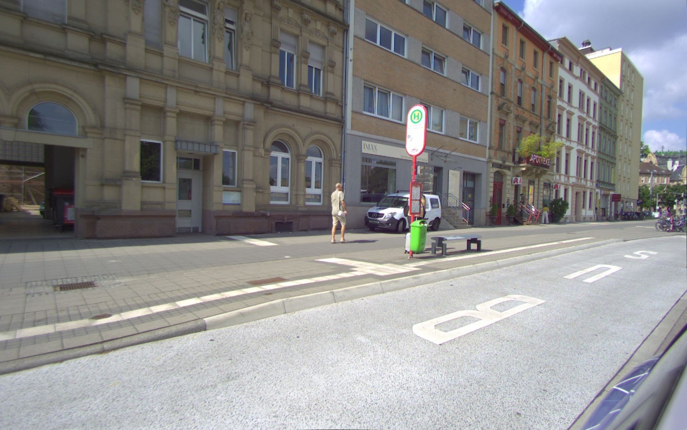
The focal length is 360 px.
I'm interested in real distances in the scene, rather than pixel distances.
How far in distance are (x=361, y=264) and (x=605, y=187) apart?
4966 centimetres

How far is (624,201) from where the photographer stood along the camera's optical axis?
51.3m

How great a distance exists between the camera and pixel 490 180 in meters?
25.7

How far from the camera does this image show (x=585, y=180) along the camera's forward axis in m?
39.2

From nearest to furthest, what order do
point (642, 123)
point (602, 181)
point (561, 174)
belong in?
point (561, 174) < point (602, 181) < point (642, 123)

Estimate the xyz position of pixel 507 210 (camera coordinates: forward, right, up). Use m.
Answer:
(27.13, 12.92, 0.03)

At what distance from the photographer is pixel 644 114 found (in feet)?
189

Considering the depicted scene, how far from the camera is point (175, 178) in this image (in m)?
11.5

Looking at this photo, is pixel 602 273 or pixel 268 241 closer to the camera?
pixel 602 273

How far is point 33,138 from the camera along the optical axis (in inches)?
369

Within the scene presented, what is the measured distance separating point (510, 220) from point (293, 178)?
19639mm

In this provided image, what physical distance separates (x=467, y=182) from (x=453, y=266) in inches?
740

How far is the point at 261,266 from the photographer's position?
23.5 feet

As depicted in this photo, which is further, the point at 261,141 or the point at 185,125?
the point at 261,141

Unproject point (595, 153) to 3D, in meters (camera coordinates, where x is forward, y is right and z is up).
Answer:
(41.20, 29.74, 6.44)

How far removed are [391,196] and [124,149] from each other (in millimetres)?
10912

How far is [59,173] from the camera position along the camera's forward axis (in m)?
14.5

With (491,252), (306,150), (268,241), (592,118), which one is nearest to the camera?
(491,252)

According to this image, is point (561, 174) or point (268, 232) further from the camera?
point (561, 174)

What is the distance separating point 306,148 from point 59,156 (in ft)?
32.9

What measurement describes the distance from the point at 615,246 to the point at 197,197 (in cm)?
1553

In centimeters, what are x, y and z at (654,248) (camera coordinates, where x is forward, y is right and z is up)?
(1288, 1143, -132)

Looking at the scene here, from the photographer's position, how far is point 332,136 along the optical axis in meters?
16.1
